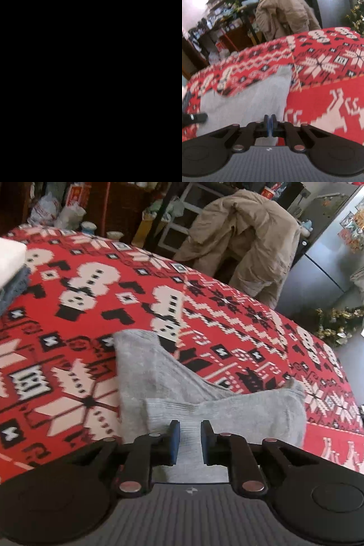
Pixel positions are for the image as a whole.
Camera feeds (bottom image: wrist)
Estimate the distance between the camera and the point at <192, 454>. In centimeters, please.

15.5cm, roughly.

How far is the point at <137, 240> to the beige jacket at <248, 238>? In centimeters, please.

91.6cm or so.

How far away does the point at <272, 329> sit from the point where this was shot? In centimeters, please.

40.9cm from the camera.

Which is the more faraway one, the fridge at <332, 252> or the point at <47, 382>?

The farther one is the fridge at <332, 252>.

